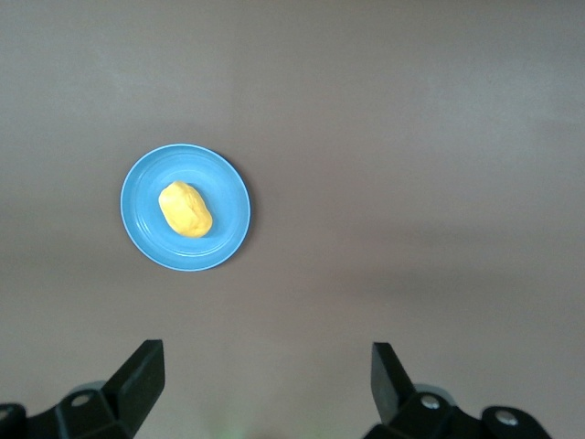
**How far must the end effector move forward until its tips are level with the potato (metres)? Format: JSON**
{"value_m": 0.358}

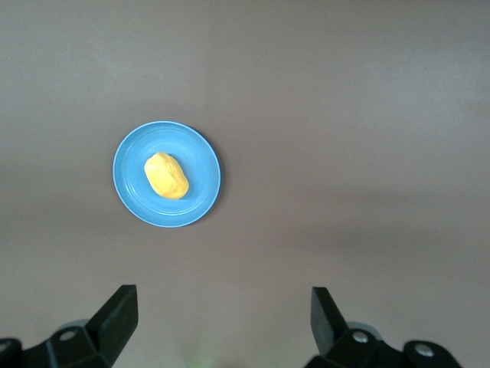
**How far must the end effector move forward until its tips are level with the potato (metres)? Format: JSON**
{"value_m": 0.358}

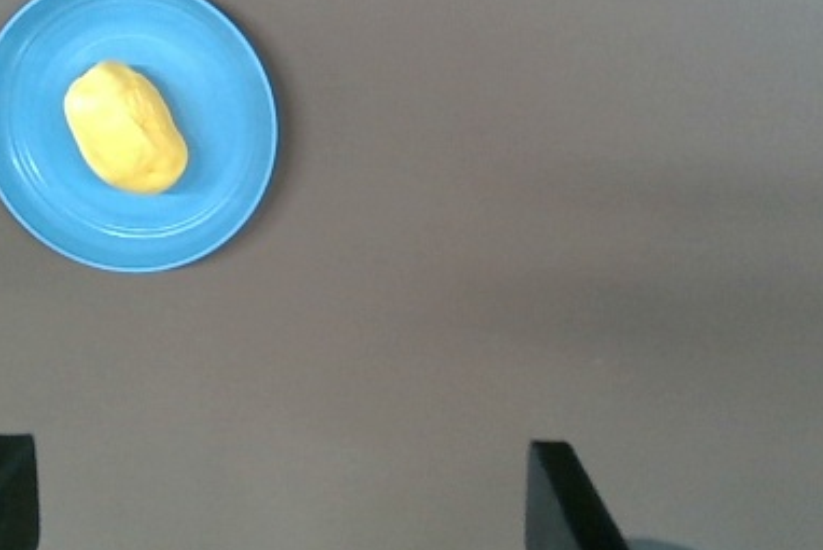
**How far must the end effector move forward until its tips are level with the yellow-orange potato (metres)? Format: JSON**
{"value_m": 0.359}

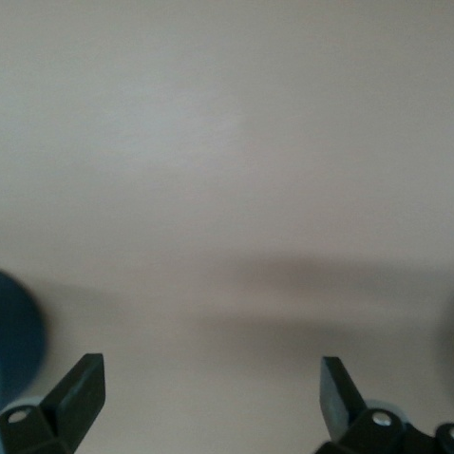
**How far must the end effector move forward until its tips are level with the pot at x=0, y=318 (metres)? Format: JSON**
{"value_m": 0.162}

